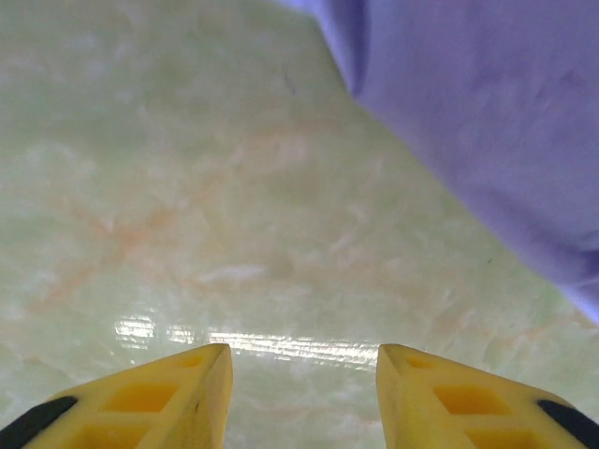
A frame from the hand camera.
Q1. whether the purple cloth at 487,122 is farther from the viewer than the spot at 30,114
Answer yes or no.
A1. Yes

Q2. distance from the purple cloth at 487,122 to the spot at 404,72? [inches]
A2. About 1.9in, straight-line.

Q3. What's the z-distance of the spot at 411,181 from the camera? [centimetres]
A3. Roughly 17.5cm from the viewpoint.

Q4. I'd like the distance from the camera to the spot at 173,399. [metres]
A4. Somewhere near 0.065m.

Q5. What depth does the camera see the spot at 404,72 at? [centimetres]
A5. Looks like 16.3cm.

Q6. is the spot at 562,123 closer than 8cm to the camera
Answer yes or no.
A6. No

